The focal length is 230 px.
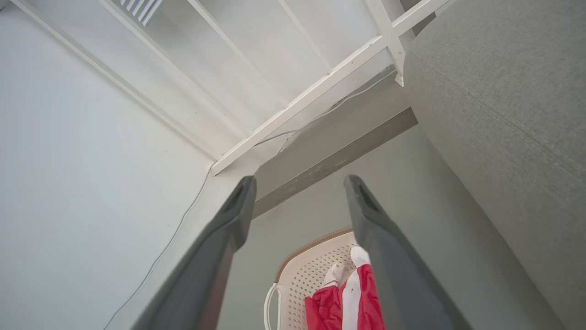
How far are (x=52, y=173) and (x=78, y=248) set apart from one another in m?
0.279

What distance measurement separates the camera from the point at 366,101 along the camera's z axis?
33.70 inches

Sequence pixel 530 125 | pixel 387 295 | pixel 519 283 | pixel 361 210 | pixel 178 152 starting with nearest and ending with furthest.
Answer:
1. pixel 387 295
2. pixel 361 210
3. pixel 530 125
4. pixel 519 283
5. pixel 178 152

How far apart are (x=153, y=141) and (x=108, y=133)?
14.6cm

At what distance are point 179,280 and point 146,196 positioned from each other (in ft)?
3.226

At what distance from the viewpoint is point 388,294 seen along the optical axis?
6.4 cm

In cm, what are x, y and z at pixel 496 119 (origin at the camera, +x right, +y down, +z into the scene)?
(21.2, -4.5, 22.8)

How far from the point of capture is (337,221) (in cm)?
67.7

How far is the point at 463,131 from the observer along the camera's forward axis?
0.922 ft

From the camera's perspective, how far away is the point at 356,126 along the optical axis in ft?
2.608

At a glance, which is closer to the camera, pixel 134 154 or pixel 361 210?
pixel 361 210

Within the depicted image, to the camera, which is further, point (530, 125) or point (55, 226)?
point (55, 226)

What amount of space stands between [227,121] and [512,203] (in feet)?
3.175

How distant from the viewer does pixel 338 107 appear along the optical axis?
976 millimetres

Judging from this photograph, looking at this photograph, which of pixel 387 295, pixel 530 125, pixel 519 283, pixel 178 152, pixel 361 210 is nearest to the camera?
pixel 387 295

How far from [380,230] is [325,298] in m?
0.493

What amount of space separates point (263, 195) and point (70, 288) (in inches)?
30.42

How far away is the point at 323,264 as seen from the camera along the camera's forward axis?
537mm

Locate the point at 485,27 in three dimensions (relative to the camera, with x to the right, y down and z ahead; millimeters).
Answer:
(244, -172, 272)

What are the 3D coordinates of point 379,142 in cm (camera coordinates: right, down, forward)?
(28.7, -7.0, 75.0)

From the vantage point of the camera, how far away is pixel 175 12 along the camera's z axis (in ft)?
2.720

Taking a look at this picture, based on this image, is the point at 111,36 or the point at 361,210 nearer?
the point at 361,210

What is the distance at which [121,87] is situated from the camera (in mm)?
774
